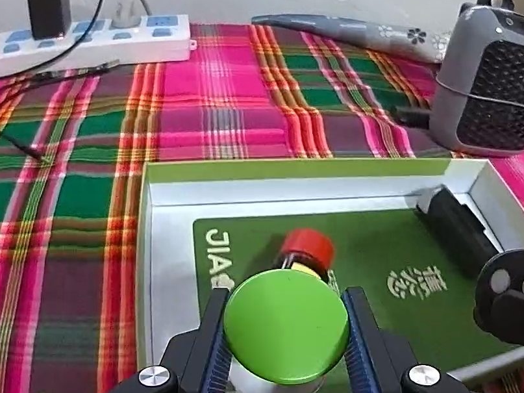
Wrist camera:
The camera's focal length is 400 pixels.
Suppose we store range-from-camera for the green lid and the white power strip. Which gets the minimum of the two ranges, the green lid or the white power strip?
the green lid
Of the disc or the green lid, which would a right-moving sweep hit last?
the disc
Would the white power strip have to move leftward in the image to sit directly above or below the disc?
no
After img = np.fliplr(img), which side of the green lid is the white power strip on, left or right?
right
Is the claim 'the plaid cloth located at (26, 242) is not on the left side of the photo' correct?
no
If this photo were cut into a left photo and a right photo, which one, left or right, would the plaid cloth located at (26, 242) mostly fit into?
left
